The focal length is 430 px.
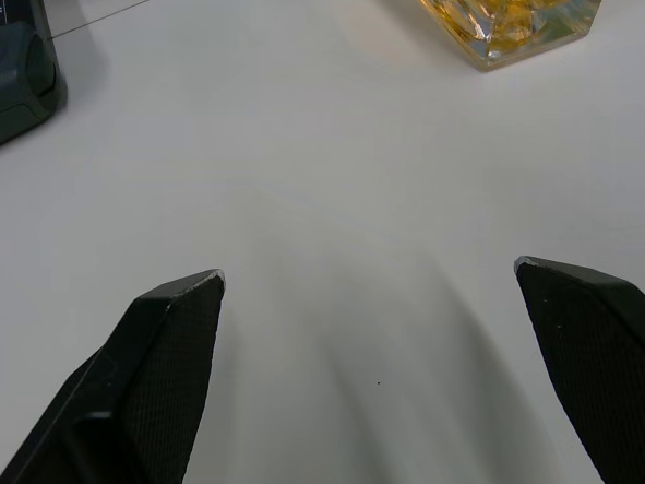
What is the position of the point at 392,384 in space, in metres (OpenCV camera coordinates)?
(0.020, 0.041, 0.124)

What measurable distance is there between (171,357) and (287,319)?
0.226 feet

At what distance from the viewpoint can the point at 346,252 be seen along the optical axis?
14.9 cm

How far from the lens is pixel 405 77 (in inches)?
7.55

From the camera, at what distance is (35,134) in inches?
8.46

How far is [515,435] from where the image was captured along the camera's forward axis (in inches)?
4.39

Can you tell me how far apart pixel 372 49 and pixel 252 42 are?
0.211 ft

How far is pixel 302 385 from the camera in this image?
127 millimetres

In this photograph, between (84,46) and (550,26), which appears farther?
(84,46)

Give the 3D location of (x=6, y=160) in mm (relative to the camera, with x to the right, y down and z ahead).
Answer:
(-153, -40, 209)

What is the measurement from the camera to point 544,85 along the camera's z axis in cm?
17.7

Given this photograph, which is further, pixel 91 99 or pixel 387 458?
pixel 91 99

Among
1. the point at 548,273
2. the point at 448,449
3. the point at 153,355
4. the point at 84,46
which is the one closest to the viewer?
the point at 153,355

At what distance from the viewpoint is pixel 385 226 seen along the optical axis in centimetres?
15.2

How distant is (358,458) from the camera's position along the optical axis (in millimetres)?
116

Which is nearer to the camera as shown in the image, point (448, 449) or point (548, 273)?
point (548, 273)

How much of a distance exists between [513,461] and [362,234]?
8.1 centimetres

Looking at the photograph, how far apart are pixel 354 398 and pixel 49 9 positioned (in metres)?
0.312

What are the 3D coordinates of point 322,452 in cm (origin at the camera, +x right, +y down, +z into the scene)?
(0.0, 5.7, 11.7)

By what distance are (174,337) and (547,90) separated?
0.176 m

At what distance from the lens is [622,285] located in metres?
0.073

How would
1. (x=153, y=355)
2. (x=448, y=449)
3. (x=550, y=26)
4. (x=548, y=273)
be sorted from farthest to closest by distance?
(x=550, y=26)
(x=448, y=449)
(x=548, y=273)
(x=153, y=355)

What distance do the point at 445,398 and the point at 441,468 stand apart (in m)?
0.018
